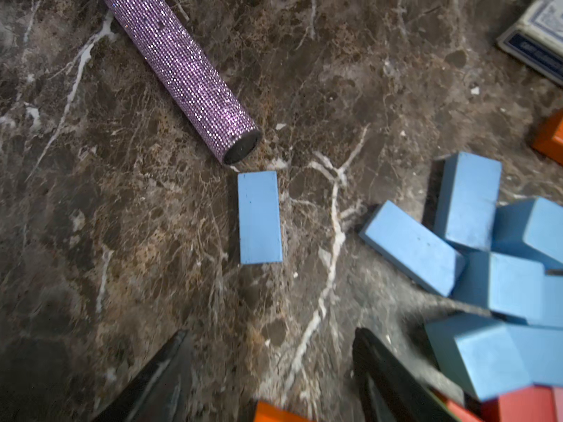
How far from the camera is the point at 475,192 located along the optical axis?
0.166 m

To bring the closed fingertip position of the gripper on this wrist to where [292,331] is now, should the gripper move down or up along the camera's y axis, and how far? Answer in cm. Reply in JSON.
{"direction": "down", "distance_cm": 2.9}

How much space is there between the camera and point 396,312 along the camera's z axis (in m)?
0.167

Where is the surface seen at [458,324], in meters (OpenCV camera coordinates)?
(0.107, 0.064, 0.151)

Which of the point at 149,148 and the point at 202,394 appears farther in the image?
the point at 149,148

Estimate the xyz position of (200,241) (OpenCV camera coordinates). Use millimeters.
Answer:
(-62, 21, 177)

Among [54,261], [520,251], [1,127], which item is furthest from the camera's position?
[1,127]

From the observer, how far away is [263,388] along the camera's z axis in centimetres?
15.9

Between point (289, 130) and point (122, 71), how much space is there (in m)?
0.163

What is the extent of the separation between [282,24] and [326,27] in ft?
0.128

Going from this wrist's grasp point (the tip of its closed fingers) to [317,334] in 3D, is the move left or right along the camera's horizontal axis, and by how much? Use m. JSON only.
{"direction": "right", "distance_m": 0.029}

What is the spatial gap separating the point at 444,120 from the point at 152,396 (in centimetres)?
23.7

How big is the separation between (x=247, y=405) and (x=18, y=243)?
21.1 centimetres

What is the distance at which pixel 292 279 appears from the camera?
172mm

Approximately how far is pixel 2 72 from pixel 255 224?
0.284 meters

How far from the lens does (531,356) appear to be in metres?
0.149

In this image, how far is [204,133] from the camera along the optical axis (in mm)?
163

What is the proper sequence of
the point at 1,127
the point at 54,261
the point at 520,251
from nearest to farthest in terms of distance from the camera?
the point at 520,251, the point at 54,261, the point at 1,127

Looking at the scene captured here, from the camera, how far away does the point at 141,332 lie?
16.6cm

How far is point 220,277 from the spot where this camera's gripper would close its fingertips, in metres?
0.085

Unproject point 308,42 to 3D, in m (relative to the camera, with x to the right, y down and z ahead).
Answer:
(0.023, -0.140, 0.207)

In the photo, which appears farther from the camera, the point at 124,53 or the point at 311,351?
the point at 124,53

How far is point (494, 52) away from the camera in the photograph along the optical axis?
0.202 meters

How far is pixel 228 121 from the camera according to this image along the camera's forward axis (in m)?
0.156

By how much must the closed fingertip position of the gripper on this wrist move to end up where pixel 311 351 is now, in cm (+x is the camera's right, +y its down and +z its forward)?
(2.5, 4.0, 6.6)

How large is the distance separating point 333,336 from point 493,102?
0.209 metres

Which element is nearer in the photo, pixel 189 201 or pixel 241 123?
pixel 241 123
